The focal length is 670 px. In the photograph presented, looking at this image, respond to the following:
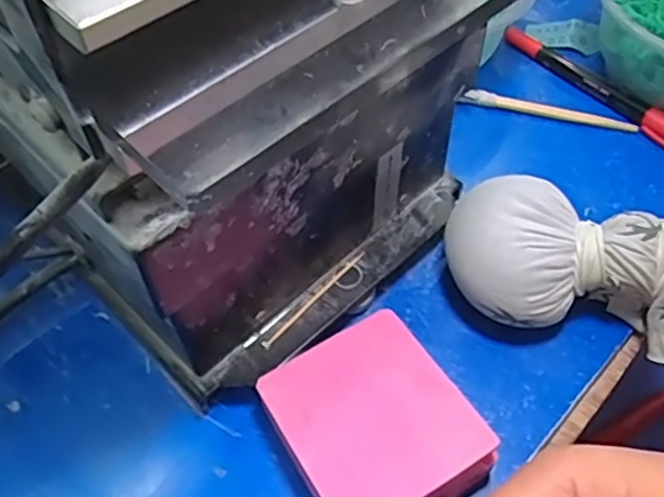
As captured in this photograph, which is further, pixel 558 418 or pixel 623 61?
pixel 623 61

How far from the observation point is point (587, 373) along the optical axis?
28.2 cm

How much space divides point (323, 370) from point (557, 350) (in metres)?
0.105

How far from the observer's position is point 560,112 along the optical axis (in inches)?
14.26

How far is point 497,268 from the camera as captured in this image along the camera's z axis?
0.878ft

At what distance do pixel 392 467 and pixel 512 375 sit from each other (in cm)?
7.6

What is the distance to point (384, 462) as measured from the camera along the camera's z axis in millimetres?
238

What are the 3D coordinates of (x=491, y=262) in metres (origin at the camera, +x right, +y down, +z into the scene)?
(0.065, 0.006, 0.269)

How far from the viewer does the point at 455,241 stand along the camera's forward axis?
0.279 m

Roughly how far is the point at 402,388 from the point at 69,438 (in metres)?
0.132

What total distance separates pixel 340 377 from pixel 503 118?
18.8cm

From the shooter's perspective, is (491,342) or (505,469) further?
(491,342)

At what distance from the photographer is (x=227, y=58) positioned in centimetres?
17.2

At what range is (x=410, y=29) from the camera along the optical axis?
0.230m

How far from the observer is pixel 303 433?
249 mm

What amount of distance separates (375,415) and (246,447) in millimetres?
57

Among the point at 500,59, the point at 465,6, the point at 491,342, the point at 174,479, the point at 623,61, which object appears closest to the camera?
the point at 465,6

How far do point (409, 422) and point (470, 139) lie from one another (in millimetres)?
178

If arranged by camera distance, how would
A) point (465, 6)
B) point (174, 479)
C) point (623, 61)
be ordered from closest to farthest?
point (465, 6) < point (174, 479) < point (623, 61)

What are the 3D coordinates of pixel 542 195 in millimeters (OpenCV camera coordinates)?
(90, -23, 280)

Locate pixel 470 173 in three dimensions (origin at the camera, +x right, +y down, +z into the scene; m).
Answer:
(0.076, -0.041, 0.359)

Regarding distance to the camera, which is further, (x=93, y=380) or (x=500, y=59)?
(x=500, y=59)

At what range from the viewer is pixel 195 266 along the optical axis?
0.210m
